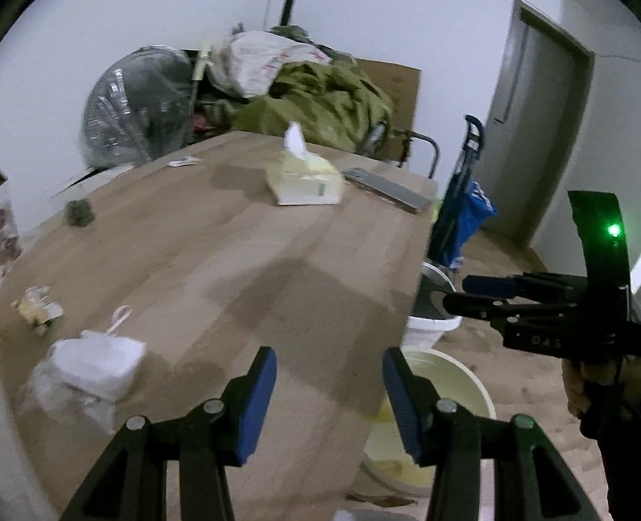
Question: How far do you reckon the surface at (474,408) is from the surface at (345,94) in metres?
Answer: 0.877 metres

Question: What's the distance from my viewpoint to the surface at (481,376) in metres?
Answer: 0.996 metres

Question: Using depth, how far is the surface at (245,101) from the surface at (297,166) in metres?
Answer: 0.614 metres

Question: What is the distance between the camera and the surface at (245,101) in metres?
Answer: 0.768 metres

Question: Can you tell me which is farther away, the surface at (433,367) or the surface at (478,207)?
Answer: The surface at (478,207)

